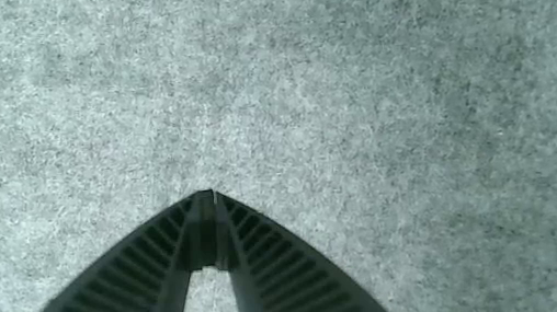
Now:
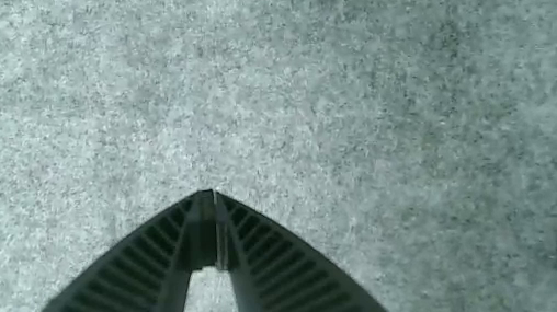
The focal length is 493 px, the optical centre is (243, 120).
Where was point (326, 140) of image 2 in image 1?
[384, 140]
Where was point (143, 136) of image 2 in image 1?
[207, 120]
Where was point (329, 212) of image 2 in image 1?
[379, 212]
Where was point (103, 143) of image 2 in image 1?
[167, 124]
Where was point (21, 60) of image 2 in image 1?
[96, 35]
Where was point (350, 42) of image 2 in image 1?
[419, 47]
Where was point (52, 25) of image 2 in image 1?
[130, 3]
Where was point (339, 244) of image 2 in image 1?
[385, 244]
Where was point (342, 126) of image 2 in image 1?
[402, 128]
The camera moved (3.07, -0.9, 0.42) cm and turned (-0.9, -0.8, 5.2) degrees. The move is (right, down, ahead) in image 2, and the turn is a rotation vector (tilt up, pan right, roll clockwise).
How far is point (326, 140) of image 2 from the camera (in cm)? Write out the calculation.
Same point in image 1: (384, 140)
Lens distortion: small
Corrected for the turn = (384, 140) rotated by (0.9, 0.8, -5.2) degrees = (392, 119)
Disparity in x = 392 - 326 = 66 px
Pixels from centre = 392 - 243 = 149 px
Depth = (focal length * move right - pixels from centre * move ahead) / disparity = (493 * 3.07 - 149 * 0.42) / 66 = (1513.51 - 62.58) / 66 = 1450.93 / 66 = 22.0 cm
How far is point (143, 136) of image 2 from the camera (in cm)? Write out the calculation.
Same point in image 1: (207, 120)
Lens distortion: small
Corrected for the turn = (207, 120) rotated by (0.9, 0.8, -5.2) degrees = (214, 115)
Disparity in x = 214 - 143 = 71 px
Pixels from centre = 214 - 243 = -29 px
Depth = (focal length * move right - pixels from centre * move ahead) / disparity = (493 * 3.07 - (-29) * 0.42) / 71 = (1513.51 - (-12.18)) / 71 = 1525.69 / 71 = 21.5 cm
